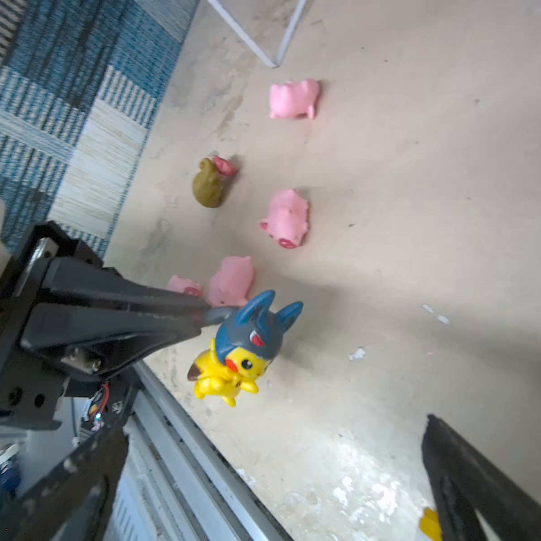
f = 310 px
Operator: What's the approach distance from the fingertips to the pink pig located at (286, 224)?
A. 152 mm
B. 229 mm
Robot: A.
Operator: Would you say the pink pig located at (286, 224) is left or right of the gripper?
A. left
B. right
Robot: B.
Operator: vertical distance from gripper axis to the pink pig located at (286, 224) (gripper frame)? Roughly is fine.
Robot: up by 13 mm
